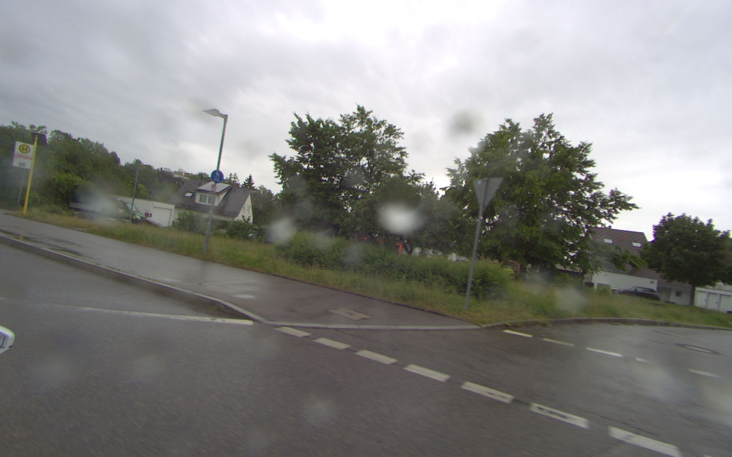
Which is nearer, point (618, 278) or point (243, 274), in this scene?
point (243, 274)

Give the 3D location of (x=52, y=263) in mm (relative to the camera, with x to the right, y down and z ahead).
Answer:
(-6626, 499, 7905)

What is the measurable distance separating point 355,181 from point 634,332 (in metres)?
13.2

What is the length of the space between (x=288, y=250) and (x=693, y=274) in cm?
3485

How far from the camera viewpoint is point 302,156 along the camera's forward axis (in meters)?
21.0

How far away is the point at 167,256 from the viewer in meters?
10.5

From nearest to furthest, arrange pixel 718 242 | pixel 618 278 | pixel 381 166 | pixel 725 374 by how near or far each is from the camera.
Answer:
pixel 725 374, pixel 381 166, pixel 718 242, pixel 618 278

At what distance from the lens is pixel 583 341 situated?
7.07 meters

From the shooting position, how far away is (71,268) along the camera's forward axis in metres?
7.65

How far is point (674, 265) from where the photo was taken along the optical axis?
100ft

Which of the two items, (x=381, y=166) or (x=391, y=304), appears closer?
(x=391, y=304)

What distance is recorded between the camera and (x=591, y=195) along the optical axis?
1923 cm

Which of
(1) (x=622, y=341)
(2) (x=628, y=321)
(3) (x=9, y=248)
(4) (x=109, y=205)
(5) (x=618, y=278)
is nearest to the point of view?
(1) (x=622, y=341)

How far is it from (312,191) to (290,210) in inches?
456

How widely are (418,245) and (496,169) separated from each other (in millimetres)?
9576

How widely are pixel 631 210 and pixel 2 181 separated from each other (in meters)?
48.3

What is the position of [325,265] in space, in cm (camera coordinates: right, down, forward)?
(-117, 71, 1037)

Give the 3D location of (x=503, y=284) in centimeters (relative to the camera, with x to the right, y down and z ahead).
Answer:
(349, 113, 964)

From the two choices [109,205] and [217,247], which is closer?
[217,247]

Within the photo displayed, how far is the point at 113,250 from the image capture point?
32.6ft

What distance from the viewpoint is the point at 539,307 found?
9.09m

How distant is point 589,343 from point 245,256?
9.03 meters

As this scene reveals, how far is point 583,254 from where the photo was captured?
19417 mm
